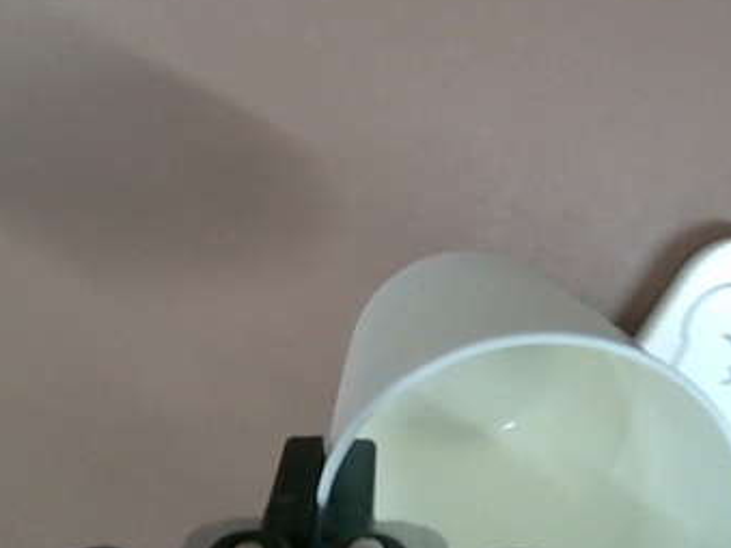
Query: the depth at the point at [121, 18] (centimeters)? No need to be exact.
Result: 29
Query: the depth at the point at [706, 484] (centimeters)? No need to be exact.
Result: 15
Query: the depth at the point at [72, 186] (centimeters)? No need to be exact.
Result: 30
